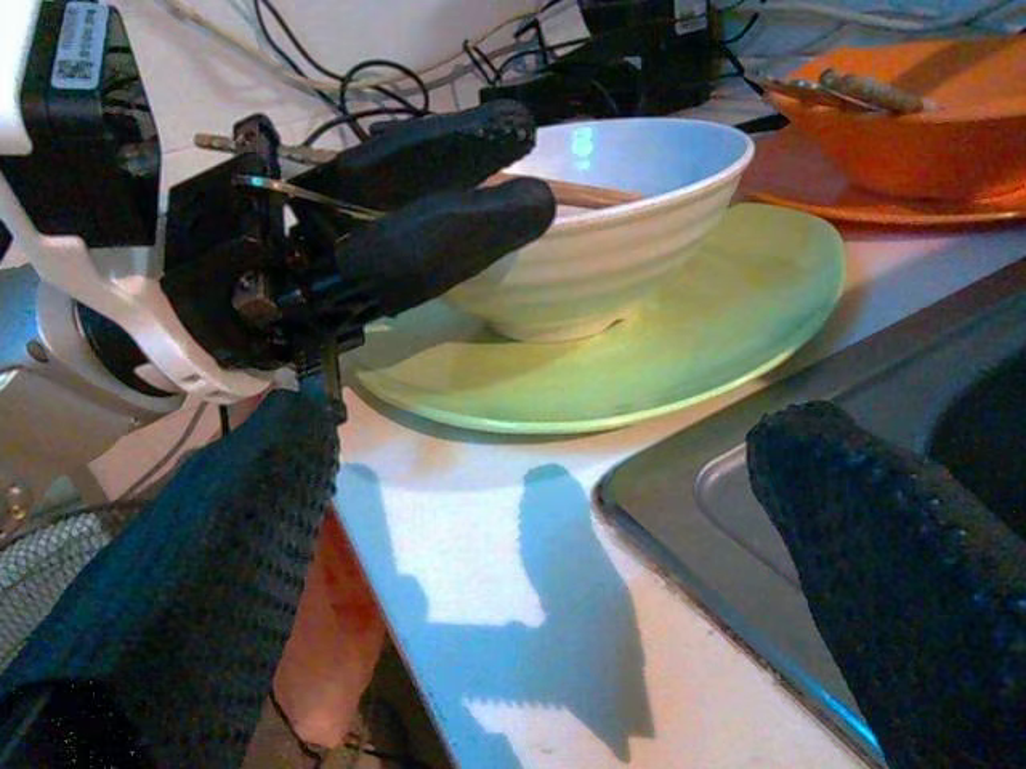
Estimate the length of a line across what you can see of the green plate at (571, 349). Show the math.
Actual size ≈ 18.7 cm
Endpoints: (396, 405), (844, 264)
Size in pixels = √((844 - 396)² + (405 - 264)²) = 470 px
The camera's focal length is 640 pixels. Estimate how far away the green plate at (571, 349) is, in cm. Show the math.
Distance from the camera = focal length × actual size / size in pixels = 640 × 18.7 / 470 = 25.5 cm
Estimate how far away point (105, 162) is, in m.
0.122
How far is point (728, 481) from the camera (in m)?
0.184
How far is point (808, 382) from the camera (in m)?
0.216
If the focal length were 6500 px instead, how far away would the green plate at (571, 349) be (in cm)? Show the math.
Distance from the camera = focal length × actual size / size in pixels = 6500 × 18.7 / 470 = 258.6 cm
